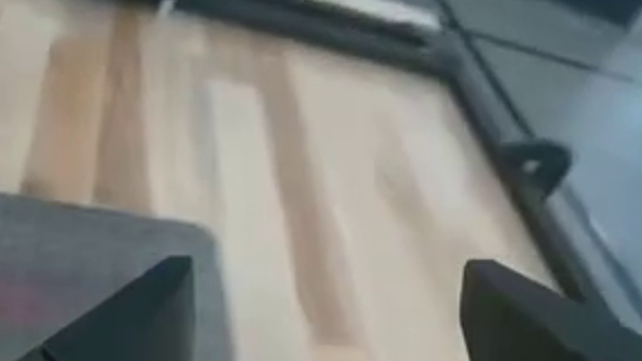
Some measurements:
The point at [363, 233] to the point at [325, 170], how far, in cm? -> About 6.7 centimetres apart.
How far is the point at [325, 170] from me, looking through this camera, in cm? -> Looks like 57.5 centimetres.
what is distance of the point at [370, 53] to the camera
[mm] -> That's 755 millimetres.
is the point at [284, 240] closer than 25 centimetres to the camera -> No.
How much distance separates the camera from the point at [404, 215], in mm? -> 571 millimetres from the camera.
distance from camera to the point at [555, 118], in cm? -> Estimated at 308.5 centimetres.
